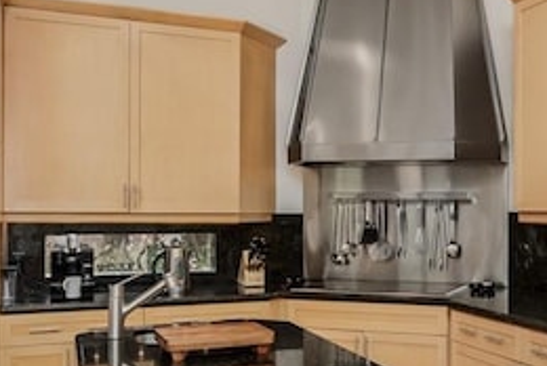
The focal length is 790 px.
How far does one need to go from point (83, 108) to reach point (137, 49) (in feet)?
1.42

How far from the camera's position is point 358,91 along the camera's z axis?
4.58 metres

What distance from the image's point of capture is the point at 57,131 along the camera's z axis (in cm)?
436

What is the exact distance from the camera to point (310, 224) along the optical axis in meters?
5.00

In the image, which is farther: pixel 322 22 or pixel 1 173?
pixel 322 22

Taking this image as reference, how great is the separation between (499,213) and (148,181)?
1949 millimetres

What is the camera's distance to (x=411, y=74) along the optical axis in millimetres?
4444

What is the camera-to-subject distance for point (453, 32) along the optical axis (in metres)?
4.43

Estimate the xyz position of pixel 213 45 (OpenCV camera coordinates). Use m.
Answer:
(-0.31, -0.74, 4.63)

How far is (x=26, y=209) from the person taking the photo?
427cm

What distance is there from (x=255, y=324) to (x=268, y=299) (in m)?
1.80

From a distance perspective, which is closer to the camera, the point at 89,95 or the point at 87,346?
the point at 87,346

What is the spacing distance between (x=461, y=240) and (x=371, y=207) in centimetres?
60

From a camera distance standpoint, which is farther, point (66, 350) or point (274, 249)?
point (274, 249)

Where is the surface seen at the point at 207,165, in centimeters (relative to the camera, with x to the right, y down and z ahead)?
(-35, -9, 457)

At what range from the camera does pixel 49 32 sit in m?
4.39

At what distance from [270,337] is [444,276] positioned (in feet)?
8.09

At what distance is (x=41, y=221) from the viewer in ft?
14.3

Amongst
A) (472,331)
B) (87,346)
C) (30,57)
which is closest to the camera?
(87,346)

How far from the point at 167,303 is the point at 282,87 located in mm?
1644

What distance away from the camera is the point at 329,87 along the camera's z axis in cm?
470

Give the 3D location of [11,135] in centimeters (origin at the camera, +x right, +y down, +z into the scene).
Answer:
(-127, -21, 430)

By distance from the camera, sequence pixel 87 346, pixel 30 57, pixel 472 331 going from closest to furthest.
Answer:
pixel 87 346, pixel 472 331, pixel 30 57
